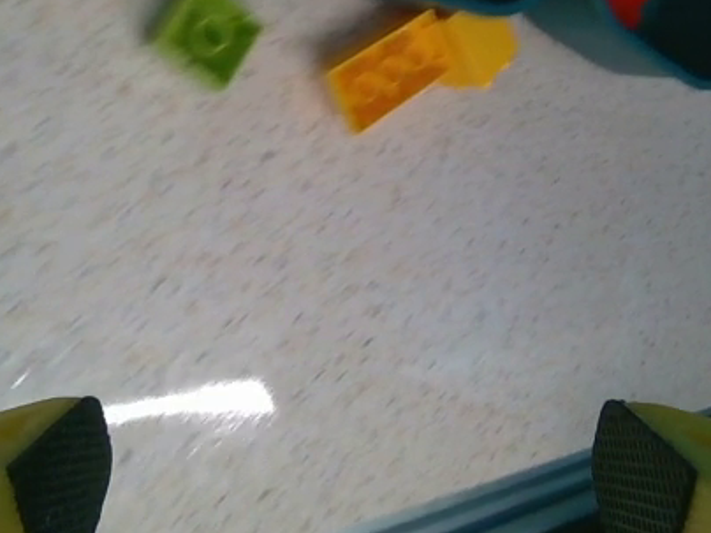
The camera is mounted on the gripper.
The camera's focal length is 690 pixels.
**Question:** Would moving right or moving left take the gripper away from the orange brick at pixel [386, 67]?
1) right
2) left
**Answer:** 2

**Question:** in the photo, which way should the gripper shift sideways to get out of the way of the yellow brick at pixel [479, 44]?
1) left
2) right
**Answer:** 1

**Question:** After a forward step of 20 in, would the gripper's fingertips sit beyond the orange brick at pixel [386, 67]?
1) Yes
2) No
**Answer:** 1

